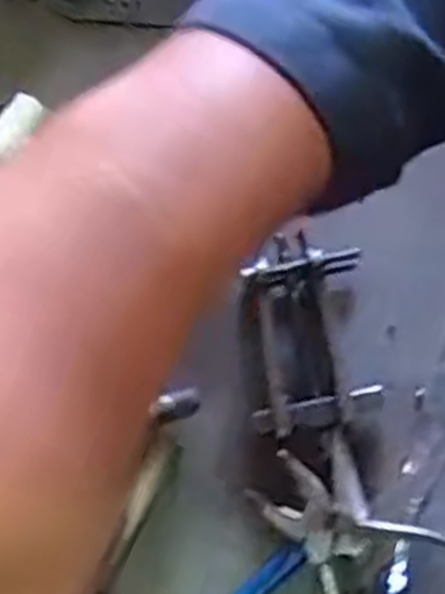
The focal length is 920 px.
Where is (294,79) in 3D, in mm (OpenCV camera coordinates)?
(18, -53, 221)

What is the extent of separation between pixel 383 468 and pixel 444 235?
6.54 inches

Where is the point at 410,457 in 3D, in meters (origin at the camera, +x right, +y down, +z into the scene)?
(0.118, 0.099, 0.592)

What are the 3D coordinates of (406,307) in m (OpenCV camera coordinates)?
(0.124, 0.007, 0.624)

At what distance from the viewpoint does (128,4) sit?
0.695m

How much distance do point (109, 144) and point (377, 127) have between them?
7.4 centimetres

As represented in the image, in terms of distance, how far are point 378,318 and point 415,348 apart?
31 mm

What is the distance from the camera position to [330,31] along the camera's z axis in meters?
0.229

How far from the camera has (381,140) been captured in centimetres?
24.2

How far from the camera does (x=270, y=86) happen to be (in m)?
0.219

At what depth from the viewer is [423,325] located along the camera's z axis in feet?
2.036

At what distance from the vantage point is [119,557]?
0.581 meters

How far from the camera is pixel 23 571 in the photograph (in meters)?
0.181

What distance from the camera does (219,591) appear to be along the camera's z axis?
588mm

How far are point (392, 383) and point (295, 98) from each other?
0.414 meters

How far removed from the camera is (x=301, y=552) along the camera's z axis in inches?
22.09

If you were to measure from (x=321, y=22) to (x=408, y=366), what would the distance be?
1.351ft

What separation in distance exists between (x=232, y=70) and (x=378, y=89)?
0.134 ft
